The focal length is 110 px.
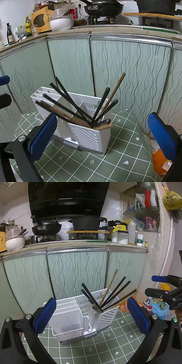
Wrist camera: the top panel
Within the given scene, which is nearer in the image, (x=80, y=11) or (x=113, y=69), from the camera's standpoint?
(x=113, y=69)

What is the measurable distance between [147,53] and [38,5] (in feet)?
4.196

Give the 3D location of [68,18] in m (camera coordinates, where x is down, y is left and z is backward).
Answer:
(-0.520, 0.176, -0.690)

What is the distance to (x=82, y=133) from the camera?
0.865 feet

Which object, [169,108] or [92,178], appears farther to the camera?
[169,108]

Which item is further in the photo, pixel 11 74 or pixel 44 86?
pixel 44 86

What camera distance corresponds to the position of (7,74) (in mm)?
651

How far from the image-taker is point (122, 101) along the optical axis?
71.5 centimetres

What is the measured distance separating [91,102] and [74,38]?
53.5 cm

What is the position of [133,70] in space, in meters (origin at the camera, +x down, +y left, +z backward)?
(-0.107, -0.220, -0.558)

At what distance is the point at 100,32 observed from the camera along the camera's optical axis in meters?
0.556

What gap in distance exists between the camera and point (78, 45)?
0.685 m

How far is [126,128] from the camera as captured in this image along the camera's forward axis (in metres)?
0.404

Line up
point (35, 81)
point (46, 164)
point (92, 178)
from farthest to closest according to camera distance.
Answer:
point (35, 81), point (46, 164), point (92, 178)

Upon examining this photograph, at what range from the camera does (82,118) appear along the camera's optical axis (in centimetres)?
29.1

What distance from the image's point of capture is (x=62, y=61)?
0.858m

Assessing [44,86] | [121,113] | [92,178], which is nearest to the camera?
[92,178]

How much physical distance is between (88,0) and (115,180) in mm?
1491

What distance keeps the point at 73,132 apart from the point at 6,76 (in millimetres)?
212

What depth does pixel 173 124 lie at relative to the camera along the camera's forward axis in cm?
54.0

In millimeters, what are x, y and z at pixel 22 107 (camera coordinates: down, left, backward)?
(148, 583, -826)

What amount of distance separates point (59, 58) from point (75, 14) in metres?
0.683

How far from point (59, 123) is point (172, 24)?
85.3cm
